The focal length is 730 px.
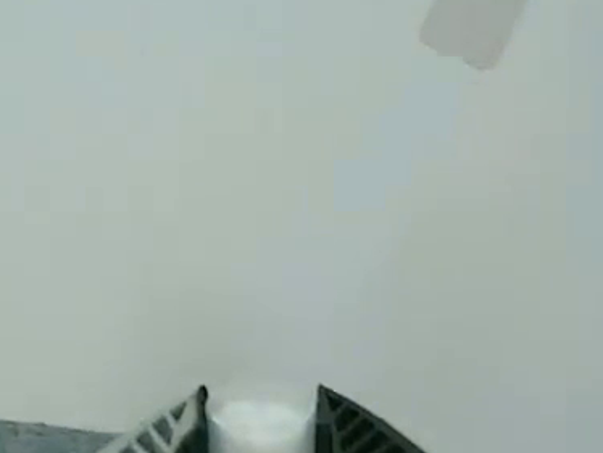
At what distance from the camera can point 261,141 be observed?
0.454 m

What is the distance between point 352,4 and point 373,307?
20.6cm

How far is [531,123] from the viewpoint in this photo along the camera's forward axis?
455 mm

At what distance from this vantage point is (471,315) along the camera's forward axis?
52.0cm

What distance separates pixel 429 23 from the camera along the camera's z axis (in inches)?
16.77

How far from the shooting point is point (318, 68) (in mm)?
435

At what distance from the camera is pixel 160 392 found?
1.697 feet

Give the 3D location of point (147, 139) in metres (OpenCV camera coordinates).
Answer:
(-0.094, -0.052, 0.449)

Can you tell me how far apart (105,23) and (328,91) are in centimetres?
13.0

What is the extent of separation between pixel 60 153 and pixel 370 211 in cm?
19.7

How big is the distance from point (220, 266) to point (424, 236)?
14.0 centimetres

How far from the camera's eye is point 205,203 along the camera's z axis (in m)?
0.470

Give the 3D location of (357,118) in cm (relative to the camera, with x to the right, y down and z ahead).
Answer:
(3.4, -6.5, 45.1)

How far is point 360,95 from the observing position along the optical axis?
0.445m

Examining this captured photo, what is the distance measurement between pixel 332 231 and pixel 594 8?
0.201 meters

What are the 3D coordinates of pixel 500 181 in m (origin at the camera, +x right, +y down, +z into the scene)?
(0.128, -0.029, 0.473)

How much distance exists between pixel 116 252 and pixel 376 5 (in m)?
0.221

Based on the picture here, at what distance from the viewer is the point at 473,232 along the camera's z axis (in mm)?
491
